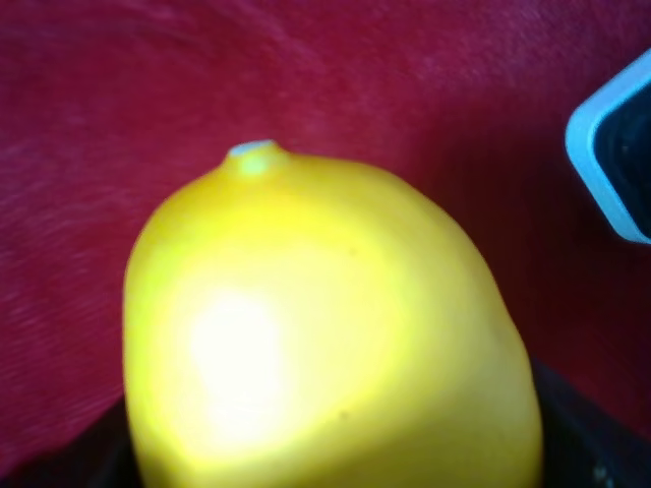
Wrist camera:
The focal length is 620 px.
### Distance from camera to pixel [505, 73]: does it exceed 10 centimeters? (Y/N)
Y

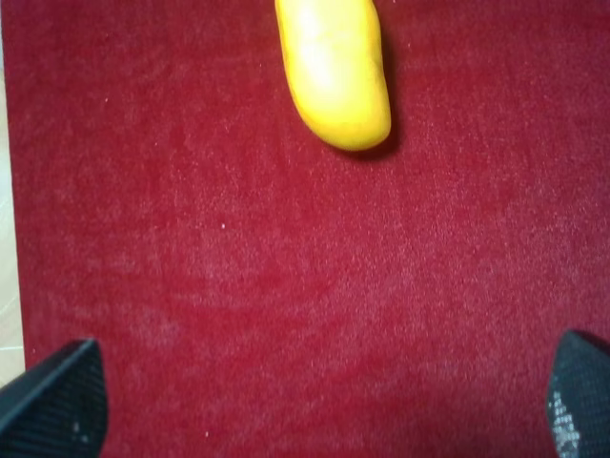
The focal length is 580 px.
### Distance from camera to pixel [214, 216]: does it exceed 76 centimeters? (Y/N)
N

